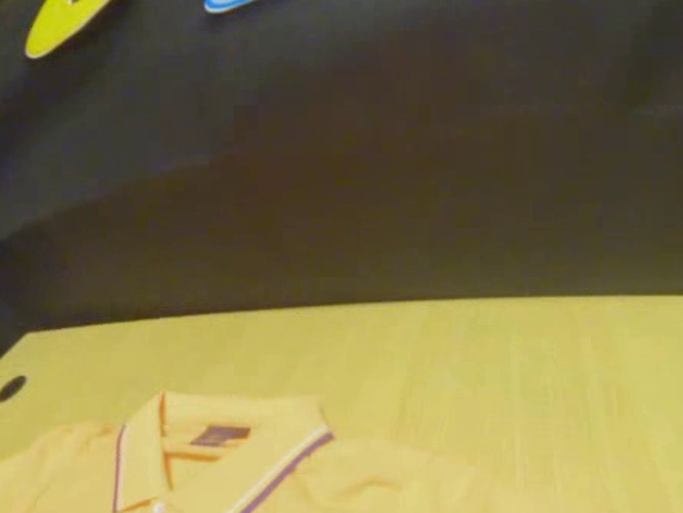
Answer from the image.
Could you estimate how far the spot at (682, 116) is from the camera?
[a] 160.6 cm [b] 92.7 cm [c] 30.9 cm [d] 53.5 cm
c

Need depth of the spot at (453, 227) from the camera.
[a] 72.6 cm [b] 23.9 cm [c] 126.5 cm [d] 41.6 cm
d

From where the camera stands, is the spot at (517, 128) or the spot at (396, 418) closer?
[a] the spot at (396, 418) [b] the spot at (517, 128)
a

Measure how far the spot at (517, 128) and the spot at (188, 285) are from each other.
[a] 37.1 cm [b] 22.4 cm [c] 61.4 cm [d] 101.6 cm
a

